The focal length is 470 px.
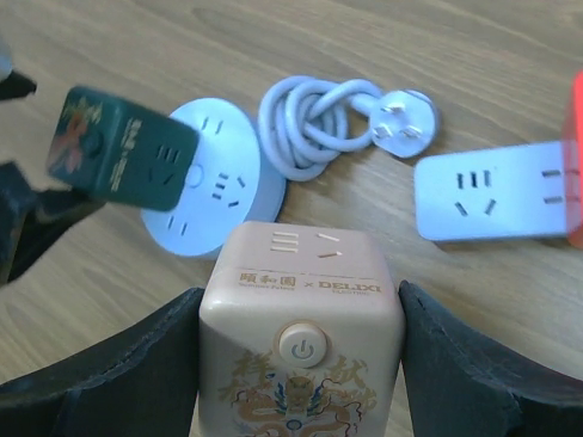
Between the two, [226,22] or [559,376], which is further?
[226,22]

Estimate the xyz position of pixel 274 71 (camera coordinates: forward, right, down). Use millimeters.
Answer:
(323, -11, -99)

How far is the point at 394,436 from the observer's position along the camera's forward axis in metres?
0.253

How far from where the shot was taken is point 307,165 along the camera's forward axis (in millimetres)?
283

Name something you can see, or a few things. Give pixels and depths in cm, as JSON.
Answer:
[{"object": "hub", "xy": [216, 190], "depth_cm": 28.7}, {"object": "flat white strip", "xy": [492, 196], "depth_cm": 22.4}, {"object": "beige cube plug", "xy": [300, 352], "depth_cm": 12.3}]

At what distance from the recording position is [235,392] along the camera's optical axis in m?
0.130

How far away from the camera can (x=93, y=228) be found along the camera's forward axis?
1.231 feet

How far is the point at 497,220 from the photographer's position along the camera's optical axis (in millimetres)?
221

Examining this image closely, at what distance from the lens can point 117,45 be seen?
39.2 cm

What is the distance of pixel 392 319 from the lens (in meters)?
0.123

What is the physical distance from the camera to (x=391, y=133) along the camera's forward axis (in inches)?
10.03

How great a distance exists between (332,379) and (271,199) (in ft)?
0.554

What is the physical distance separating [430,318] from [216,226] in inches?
7.56

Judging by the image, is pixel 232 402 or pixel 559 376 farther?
pixel 232 402

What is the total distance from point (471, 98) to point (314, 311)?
0.633 ft

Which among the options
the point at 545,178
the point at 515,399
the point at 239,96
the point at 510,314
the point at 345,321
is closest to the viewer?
the point at 515,399

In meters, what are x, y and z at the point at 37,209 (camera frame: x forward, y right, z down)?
(0.202, -0.106, -0.004)

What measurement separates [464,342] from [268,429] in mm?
70
